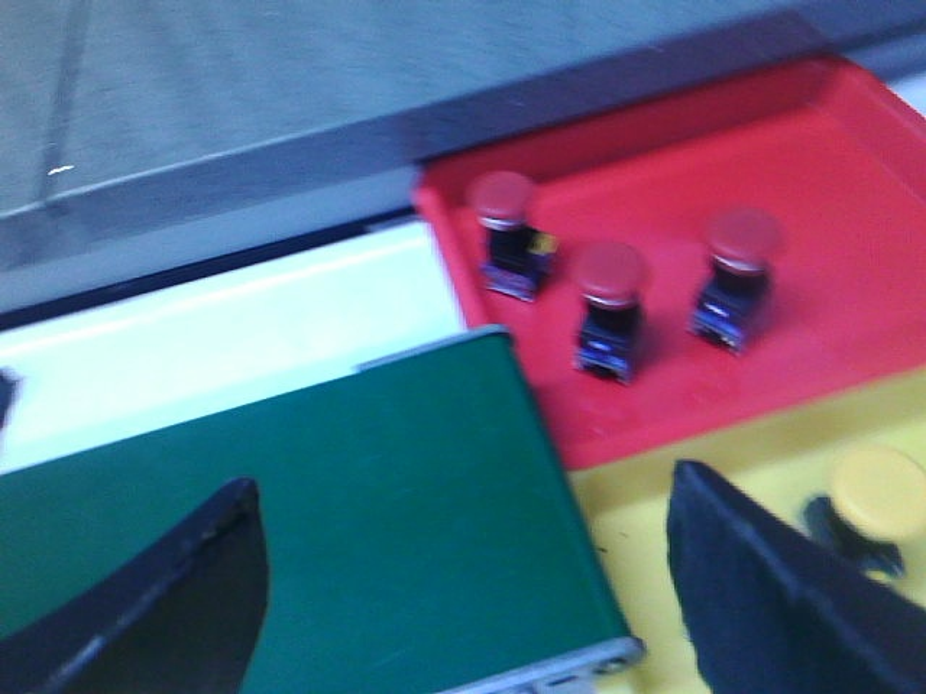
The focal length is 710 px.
If you want to line up with the yellow button at <878, 485>, is it a left or a right move?
right
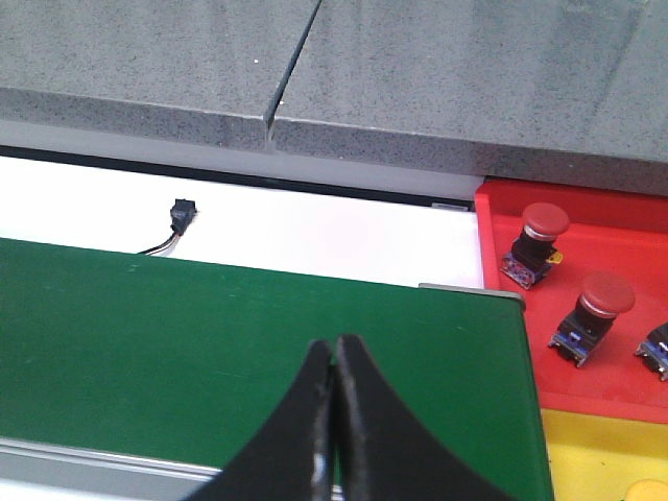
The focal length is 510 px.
If you want to line up with the yellow tray at <599, 454>, is it a left or a right move?
right
